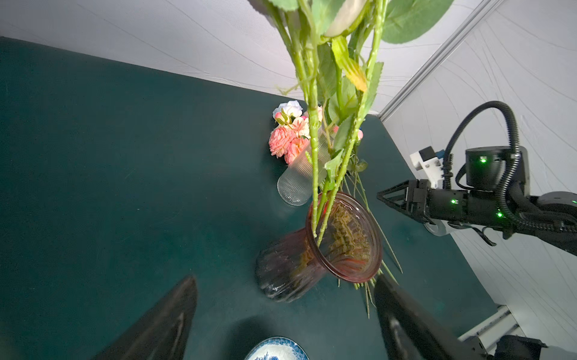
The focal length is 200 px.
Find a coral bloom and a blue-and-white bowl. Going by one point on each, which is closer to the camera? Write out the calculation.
Coral bloom: at (283, 134), depth ~ 48.0 cm
Blue-and-white bowl: at (277, 348), depth ~ 28.8 cm
Compare the depths: 28.8 < 48.0
Closer: blue-and-white bowl
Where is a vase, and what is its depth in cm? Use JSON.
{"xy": [293, 263], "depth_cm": 27.2}
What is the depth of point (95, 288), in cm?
27.6
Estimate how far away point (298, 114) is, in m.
0.573
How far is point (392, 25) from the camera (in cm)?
12.4
